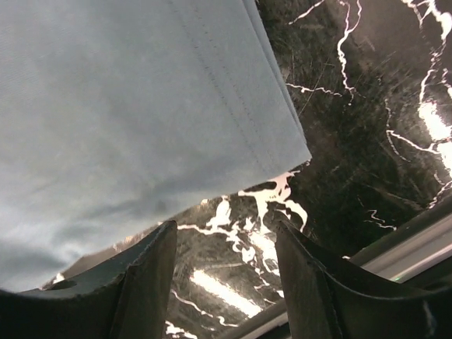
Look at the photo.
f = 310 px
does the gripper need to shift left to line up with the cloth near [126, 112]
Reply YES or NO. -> YES
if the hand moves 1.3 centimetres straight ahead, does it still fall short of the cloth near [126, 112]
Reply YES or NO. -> YES
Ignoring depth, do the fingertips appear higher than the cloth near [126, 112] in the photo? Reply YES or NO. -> NO
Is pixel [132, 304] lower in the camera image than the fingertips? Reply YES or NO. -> YES
